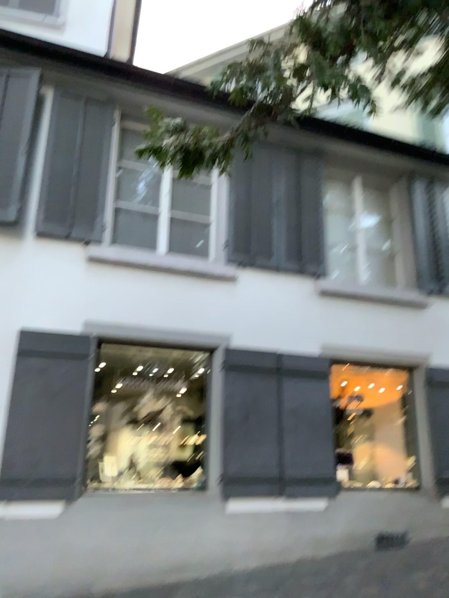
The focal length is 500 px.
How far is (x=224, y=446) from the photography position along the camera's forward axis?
4.77m

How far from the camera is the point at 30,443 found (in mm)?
4223

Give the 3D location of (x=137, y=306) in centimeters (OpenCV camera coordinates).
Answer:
(-84, 13, 489)

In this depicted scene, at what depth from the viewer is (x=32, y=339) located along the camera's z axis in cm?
445

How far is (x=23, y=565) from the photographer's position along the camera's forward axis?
13.0 ft

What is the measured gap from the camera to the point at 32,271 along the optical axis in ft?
15.2

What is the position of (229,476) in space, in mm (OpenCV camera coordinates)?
(53, 1751, 4750)

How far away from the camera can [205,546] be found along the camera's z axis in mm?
4480

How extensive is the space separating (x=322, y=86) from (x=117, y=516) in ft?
14.5

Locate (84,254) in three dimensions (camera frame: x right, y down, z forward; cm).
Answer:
(-135, -37, 485)

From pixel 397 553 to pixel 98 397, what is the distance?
294 centimetres

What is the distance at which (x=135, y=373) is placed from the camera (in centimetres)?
478

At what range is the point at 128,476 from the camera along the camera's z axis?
448 cm

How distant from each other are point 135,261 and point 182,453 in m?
1.90

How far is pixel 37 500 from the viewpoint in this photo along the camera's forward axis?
13.5 ft

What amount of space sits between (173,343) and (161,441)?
37.0 inches
